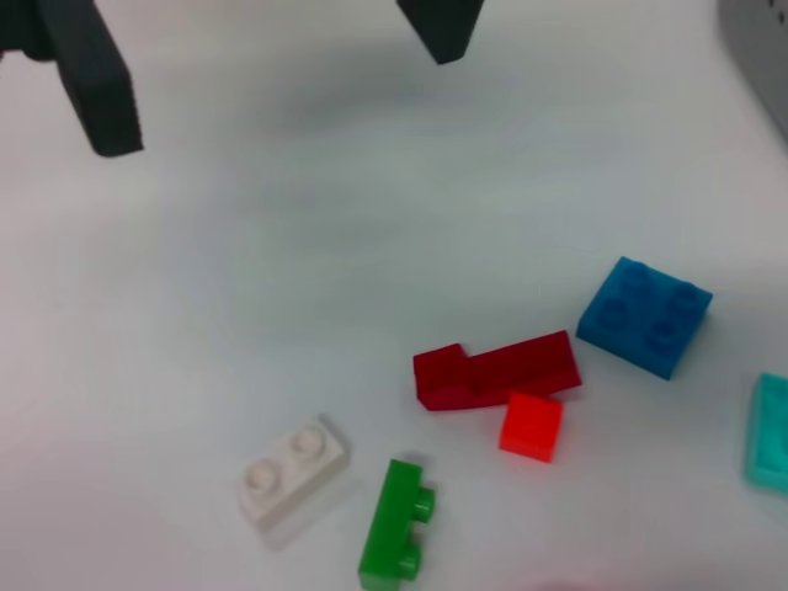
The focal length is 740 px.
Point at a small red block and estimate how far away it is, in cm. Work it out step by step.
Pixel: (533, 425)
Edges: (524, 456), (538, 397)
Size in the image = sqrt((538 - 524)**2 + (456 - 397)**2) = 61 px
Physical size ~ 1.8 cm
Distance = focal length * physical size / size in the image = 740 * 1.8 / 61 = 21.8 cm
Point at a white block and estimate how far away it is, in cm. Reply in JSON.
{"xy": [292, 469], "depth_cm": 21.6}
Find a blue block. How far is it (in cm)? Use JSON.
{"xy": [643, 315], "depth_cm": 23.4}
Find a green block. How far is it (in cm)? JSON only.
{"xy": [397, 541], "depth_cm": 19.2}
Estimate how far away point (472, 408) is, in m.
0.228
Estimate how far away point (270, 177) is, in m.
0.297
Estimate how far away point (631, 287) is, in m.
0.239
